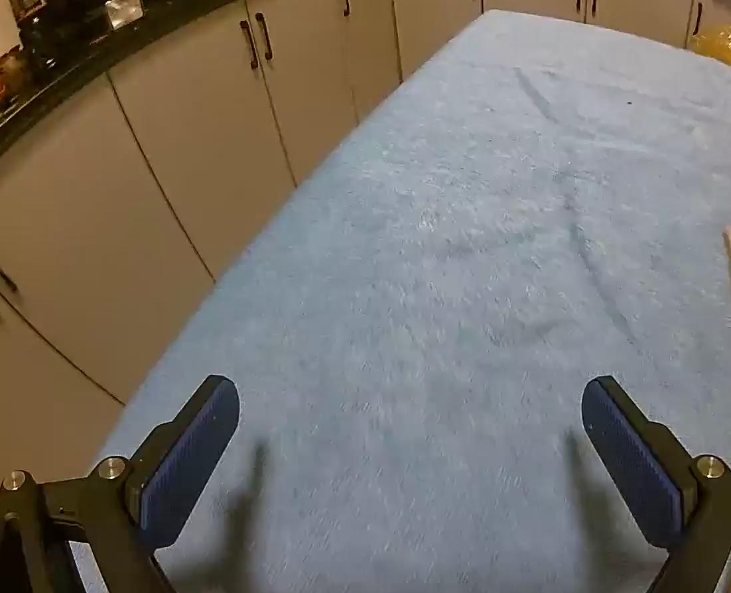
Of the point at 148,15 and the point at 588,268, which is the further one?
the point at 148,15

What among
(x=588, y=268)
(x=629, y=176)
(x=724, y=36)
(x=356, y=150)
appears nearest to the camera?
(x=588, y=268)

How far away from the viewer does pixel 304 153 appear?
1154mm

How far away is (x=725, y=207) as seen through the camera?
0.470 ft

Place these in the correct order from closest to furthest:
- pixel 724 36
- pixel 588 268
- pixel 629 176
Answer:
pixel 588 268, pixel 629 176, pixel 724 36

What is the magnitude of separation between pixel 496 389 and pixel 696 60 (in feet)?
1.15

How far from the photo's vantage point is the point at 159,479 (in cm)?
7.0

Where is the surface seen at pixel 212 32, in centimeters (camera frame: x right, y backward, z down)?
(-34.7, -69.6, -55.0)

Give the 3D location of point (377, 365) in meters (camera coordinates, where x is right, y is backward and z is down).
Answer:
(0.004, -0.140, 0.024)

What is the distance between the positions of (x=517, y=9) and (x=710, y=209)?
1368 mm

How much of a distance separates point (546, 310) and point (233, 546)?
0.452ft

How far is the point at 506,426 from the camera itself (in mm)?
120

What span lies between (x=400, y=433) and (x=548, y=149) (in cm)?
15.5

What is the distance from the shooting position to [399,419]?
128 millimetres

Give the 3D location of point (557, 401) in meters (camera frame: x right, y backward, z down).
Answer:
(0.062, -0.120, 0.036)

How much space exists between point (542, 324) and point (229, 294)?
12.5 cm

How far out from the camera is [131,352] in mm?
810

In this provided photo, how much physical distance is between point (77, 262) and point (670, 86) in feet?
2.90

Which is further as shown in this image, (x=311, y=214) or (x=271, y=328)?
(x=311, y=214)

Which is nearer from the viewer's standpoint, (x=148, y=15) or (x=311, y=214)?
(x=311, y=214)

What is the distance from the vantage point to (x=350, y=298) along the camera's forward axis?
0.512 feet

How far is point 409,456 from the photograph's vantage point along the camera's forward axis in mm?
121

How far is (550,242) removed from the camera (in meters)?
0.15
